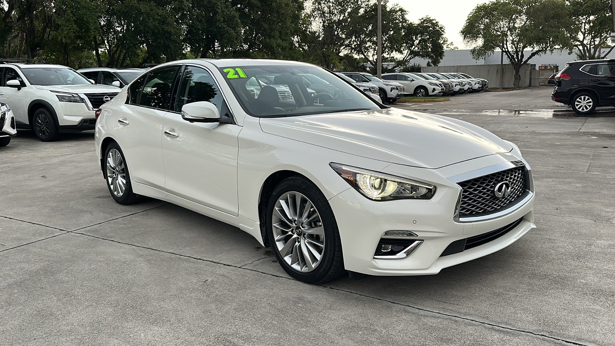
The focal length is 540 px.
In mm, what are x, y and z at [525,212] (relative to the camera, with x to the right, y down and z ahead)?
(1567, 283, 3885)

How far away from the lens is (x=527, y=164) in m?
4.07

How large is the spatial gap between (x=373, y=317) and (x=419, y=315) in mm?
281

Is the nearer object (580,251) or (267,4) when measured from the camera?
(580,251)

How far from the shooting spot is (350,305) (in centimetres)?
346

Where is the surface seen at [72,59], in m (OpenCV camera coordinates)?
(-17.91, -8.61, 41.12)

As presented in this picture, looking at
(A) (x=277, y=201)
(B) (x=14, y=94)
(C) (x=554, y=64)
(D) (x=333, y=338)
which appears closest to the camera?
(D) (x=333, y=338)

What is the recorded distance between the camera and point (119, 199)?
608 cm

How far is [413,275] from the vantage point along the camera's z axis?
3430 mm

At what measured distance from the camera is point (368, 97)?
539 centimetres

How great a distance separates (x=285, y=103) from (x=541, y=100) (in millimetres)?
24826

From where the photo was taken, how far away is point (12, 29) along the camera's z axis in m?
25.3

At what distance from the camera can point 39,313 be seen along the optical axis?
3.38m

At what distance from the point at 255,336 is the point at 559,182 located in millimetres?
5133

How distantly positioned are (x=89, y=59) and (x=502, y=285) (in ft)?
169

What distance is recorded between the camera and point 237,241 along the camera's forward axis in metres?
4.79

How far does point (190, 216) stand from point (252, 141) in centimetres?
188

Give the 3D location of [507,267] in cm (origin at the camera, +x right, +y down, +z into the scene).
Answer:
(148, 70, 400)

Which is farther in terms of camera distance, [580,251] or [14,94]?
[14,94]

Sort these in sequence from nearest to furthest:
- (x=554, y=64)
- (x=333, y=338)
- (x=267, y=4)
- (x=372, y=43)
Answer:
(x=333, y=338)
(x=267, y=4)
(x=372, y=43)
(x=554, y=64)

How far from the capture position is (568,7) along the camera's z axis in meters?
48.0

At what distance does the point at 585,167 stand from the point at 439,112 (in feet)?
40.5
